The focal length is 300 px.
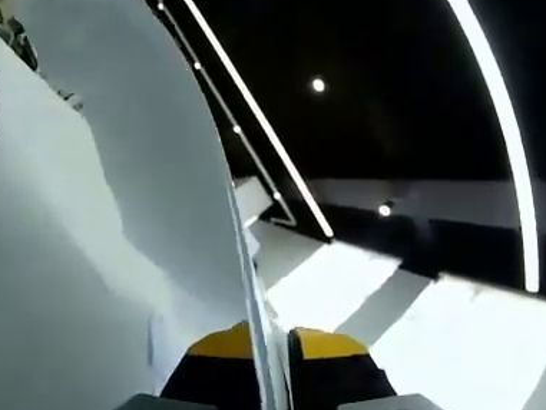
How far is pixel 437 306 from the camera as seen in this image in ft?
9.243

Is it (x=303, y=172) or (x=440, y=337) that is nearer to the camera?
(x=440, y=337)

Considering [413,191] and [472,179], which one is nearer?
[472,179]

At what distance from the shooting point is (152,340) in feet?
0.810

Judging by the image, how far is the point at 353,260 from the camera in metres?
4.357

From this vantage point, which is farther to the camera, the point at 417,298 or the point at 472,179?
the point at 417,298

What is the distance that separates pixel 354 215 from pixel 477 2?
3253 mm

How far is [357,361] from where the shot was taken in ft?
0.255

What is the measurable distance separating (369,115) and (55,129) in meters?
2.838

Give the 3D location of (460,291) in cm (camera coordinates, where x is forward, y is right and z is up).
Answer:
(279.4, 207.2, -99.0)

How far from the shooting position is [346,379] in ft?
0.232

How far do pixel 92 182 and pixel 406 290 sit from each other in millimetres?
3602

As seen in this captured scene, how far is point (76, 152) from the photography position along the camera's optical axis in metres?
0.406

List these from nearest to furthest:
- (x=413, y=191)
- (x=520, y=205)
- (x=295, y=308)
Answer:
(x=520, y=205)
(x=413, y=191)
(x=295, y=308)

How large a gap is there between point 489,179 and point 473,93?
0.744 metres

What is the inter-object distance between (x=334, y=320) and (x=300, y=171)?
2251 mm

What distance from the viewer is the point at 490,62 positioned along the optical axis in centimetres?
121.0

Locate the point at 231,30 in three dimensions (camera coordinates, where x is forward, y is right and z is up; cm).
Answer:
(358.6, -56.2, 234.6)

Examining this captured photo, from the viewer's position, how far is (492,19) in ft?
4.101

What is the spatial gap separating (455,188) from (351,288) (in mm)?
1985

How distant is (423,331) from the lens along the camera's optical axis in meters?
2.637

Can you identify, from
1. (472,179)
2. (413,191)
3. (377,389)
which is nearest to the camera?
(377,389)

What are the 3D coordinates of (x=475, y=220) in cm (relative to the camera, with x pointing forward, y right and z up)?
(240.1, 190.7, -17.1)
